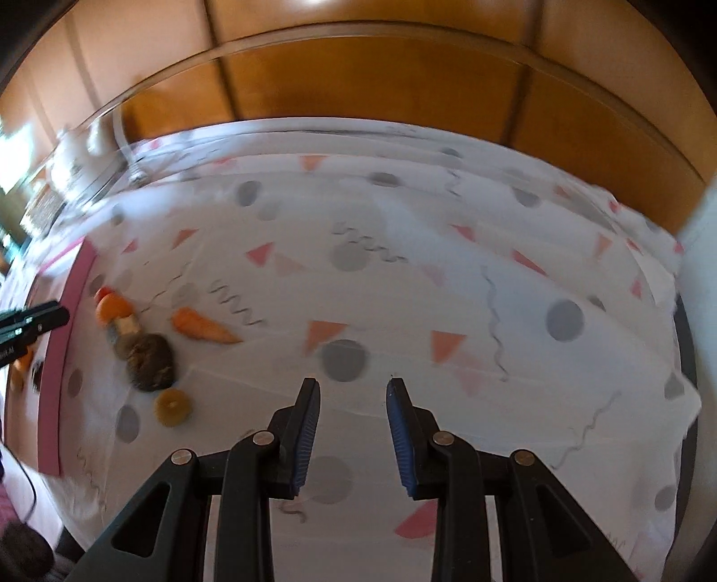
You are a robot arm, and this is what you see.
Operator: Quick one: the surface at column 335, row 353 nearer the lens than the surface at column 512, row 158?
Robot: Yes
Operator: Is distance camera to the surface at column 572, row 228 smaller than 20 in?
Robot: Yes
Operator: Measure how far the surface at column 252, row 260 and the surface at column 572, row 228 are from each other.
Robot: That's roughly 11.9 in.
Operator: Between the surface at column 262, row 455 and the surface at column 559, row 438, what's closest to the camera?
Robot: Closer: the surface at column 262, row 455
